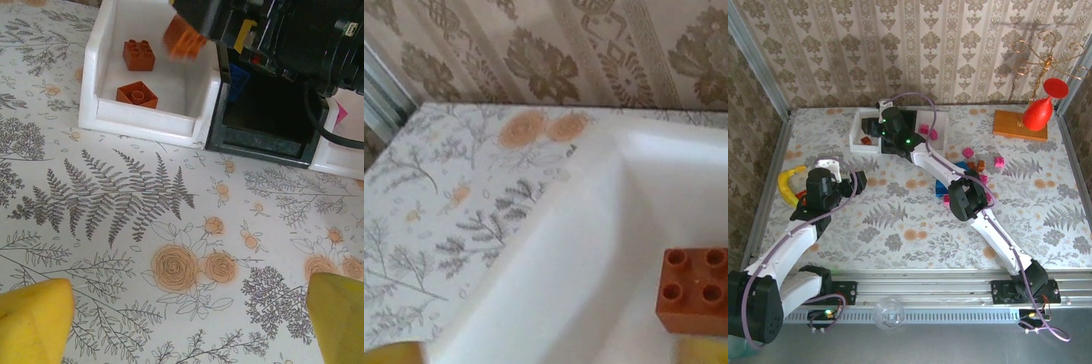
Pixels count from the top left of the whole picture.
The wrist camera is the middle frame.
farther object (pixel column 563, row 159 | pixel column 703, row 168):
pixel column 563, row 159
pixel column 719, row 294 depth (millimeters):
194
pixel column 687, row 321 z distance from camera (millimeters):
201
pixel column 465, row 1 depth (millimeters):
355
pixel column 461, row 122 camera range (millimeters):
417
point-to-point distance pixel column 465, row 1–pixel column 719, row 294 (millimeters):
270
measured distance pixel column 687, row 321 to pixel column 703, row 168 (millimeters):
65
